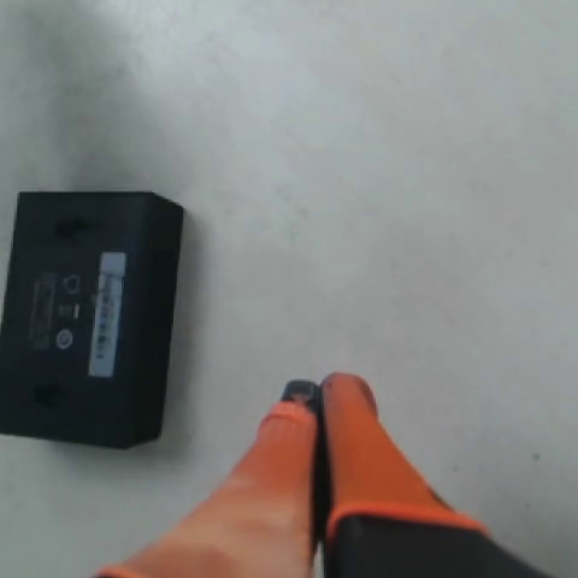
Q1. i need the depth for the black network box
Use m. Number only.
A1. 0.195

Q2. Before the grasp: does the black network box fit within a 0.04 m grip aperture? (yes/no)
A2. No.

